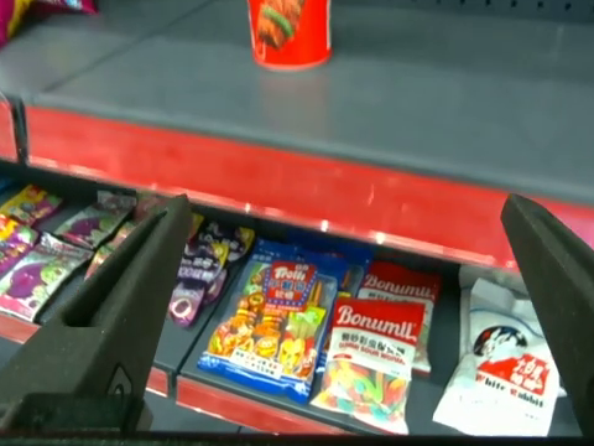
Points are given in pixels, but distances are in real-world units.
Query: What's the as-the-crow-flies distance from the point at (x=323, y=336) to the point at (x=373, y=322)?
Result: 73 millimetres
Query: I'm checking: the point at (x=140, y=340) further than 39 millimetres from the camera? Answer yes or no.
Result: yes
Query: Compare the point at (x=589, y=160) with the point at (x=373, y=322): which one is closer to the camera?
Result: the point at (x=589, y=160)
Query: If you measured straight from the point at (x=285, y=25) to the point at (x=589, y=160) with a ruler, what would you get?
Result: 213 millimetres
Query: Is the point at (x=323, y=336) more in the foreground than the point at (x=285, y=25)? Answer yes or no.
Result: no
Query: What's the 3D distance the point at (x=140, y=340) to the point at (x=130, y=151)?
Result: 206 millimetres
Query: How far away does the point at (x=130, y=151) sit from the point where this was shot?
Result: 267 millimetres
